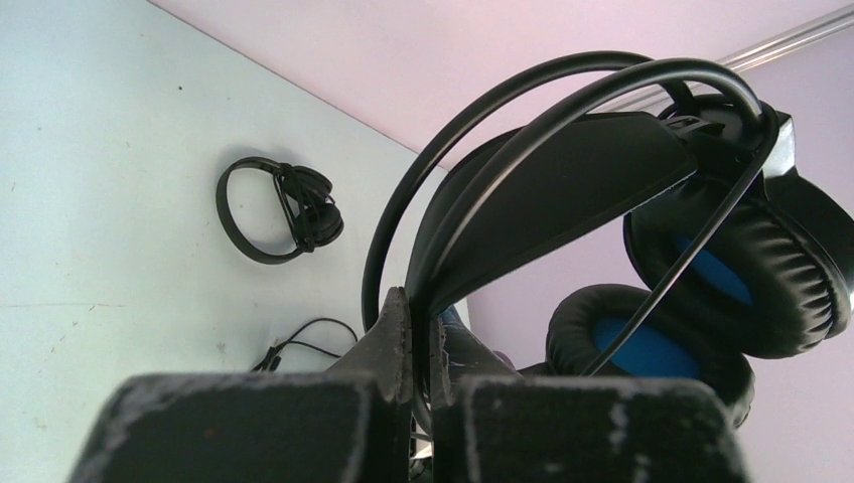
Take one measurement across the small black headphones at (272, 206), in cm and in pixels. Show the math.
Physical span ≈ 16.4 cm
Edge pixels: (223, 226), (331, 183)
Apparent span = √((331 − 223)² + (226 − 183)²) = 116 px
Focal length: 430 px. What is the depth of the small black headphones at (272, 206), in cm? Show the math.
Distance from the camera = focal length × physical span / apparent span = 430 × 16.4 / 116 = 60.8 cm
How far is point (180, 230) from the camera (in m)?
0.505
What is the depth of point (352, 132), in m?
0.832
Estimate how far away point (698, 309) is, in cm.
23.1
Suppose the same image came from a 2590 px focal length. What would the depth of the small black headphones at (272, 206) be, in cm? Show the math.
Distance from the camera = focal length × physical span / apparent span = 2590 × 16.4 / 116 = 366.2 cm
